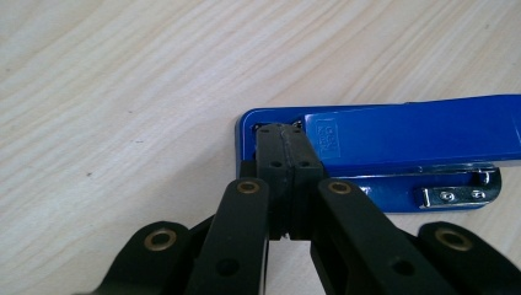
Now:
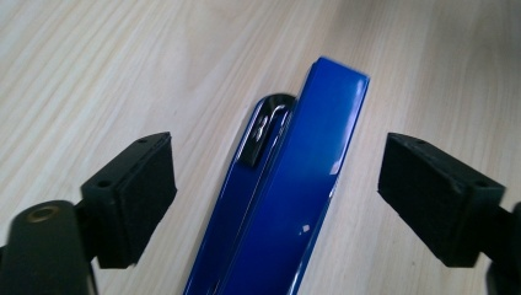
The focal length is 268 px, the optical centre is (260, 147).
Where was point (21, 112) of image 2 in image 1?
out of view
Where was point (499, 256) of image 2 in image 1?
on the gripper
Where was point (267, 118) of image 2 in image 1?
moved
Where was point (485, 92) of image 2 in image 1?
out of view
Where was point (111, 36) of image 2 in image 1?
out of view
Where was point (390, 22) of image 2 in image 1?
out of view
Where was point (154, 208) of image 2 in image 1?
on the gripper
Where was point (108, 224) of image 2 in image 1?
on the gripper
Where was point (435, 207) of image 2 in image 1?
on the gripper
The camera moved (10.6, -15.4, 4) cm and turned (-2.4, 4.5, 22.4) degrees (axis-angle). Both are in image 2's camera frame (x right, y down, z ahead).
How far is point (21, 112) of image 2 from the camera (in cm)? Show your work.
In image 1: out of view, so can't triangulate
Estimated depth: about 14.2 cm
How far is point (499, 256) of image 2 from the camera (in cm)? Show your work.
In image 1: it moves with the camera, so can't triangulate
Estimated depth: about 6.3 cm
